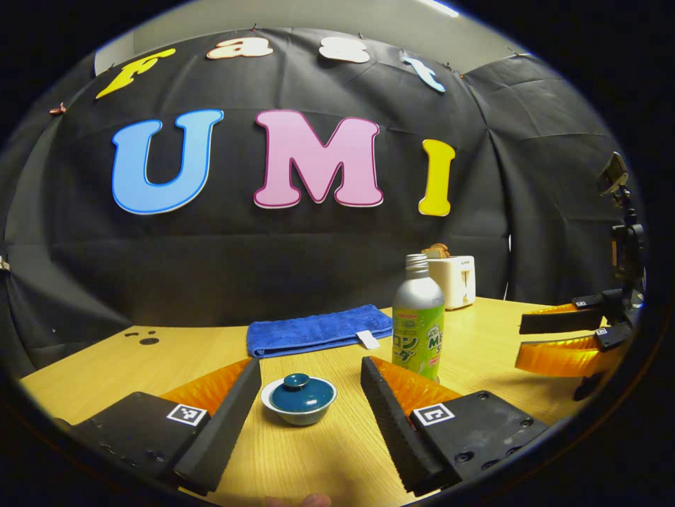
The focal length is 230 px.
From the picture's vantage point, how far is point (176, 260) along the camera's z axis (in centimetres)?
47.5

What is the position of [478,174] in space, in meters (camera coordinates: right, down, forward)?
(0.666, -0.412, 0.849)

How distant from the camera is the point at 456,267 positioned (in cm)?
62.2

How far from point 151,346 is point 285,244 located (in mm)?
459

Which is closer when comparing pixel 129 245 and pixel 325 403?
pixel 325 403

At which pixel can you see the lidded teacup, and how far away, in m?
(298, 399), 0.179 m

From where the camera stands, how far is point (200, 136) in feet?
1.475

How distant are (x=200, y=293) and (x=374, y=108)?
0.906m

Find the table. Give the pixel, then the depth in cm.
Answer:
(493,351), 30.1 cm

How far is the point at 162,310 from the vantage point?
473 mm

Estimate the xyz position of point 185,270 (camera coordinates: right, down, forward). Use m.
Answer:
(-0.389, 0.047, 0.489)

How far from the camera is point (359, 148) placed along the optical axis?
2.152 feet

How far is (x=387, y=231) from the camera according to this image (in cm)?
70.5

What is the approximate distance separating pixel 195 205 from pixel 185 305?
0.998 feet

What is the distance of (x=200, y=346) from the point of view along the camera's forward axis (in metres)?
0.391

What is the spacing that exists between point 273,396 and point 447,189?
2.958 feet

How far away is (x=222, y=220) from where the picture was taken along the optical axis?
0.516 m

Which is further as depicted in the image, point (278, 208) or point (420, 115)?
point (420, 115)

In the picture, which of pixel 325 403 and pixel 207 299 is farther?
pixel 207 299
